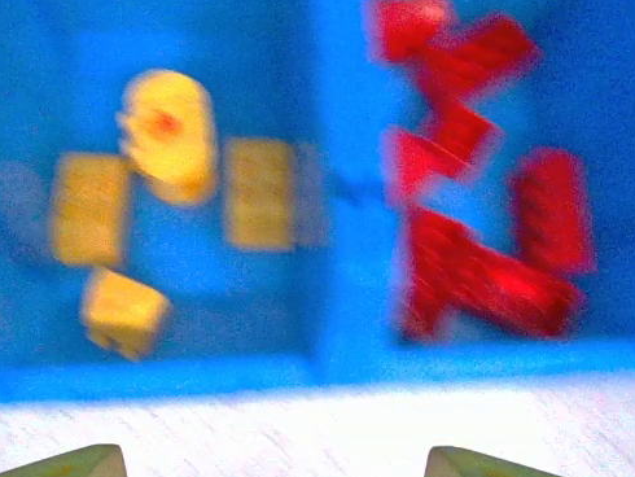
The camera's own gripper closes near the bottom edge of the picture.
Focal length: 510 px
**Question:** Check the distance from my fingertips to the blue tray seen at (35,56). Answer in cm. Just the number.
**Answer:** 24.0

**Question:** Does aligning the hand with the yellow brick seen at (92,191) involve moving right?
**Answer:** Nope.

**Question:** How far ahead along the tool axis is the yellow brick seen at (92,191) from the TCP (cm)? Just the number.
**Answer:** 18.8

